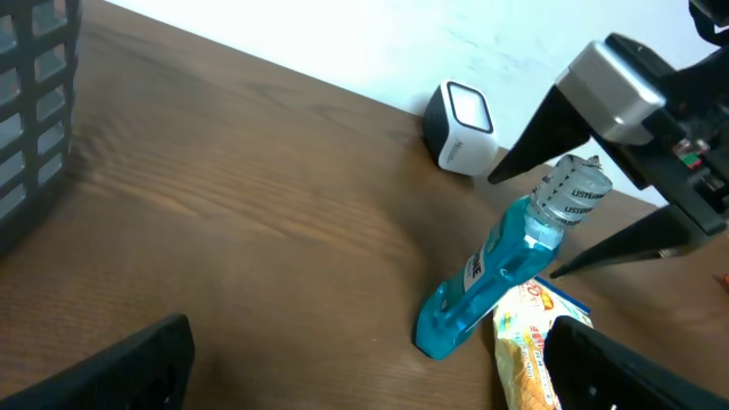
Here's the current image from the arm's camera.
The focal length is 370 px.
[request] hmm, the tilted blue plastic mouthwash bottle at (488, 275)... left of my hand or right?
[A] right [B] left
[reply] [A]
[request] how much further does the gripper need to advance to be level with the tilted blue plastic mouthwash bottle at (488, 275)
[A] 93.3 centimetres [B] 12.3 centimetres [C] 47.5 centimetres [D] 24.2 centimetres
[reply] [B]
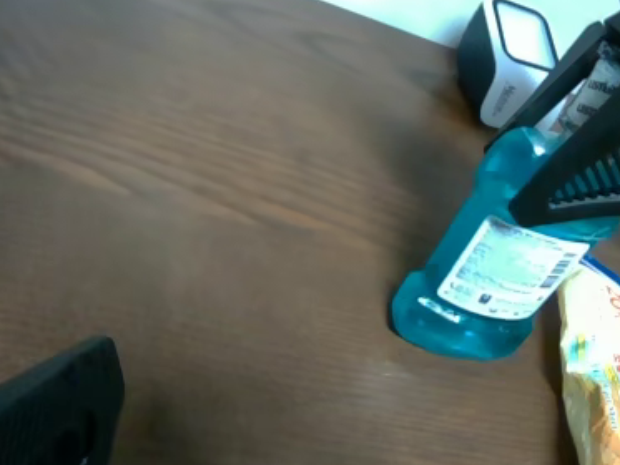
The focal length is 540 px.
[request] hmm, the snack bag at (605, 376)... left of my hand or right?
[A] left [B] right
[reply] [B]
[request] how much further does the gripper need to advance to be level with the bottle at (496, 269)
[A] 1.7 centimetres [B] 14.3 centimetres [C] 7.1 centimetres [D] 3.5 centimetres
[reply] [B]
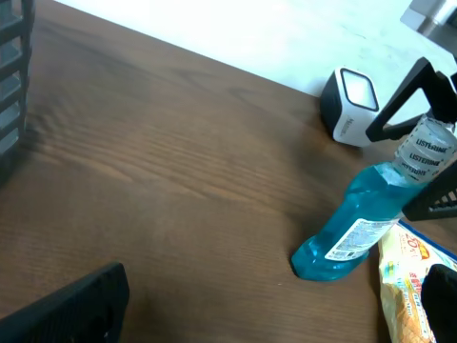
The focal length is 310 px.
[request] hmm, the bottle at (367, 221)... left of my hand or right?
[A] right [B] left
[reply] [A]
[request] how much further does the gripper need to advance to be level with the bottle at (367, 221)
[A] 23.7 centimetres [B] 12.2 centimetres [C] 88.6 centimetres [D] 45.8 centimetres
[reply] [B]
